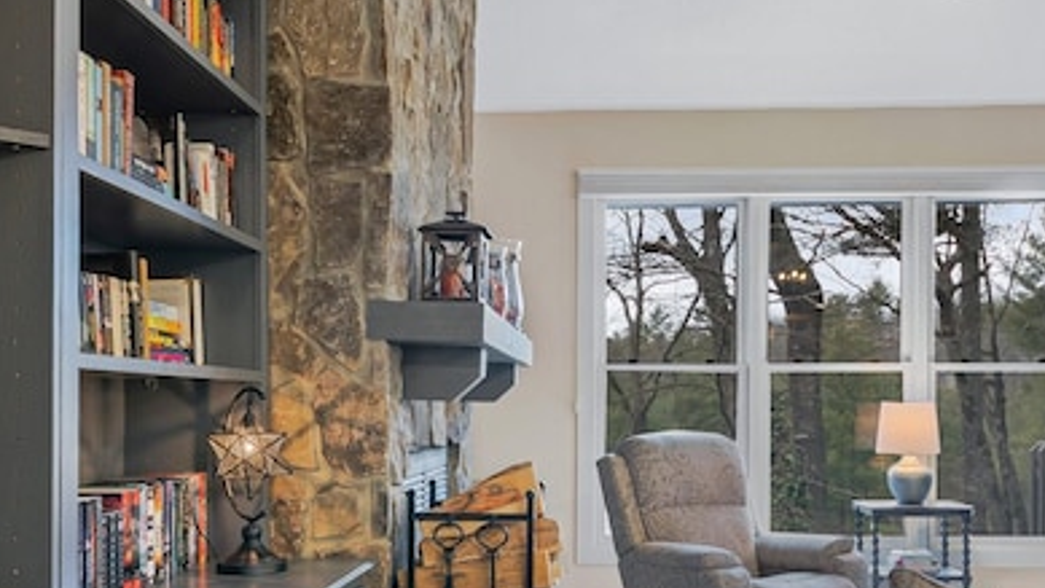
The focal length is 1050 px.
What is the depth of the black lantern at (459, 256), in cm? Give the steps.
Opposite edges: (454, 211), (454, 301)
True size ≈ 25.1 cm
Size in pixels = 301 − 211 = 90 px
Depth = focal length × true size / size in pixels = 1050 × 25.1 / 90 = 292.8 cm
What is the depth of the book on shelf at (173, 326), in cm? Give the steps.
Opposite edges: (173, 278), (173, 361)
True size ≈ 19.3 cm
Size in pixels = 361 − 278 = 83 px
Depth = focal length × true size / size in pixels = 1050 × 19.3 / 83 = 244.2 cm
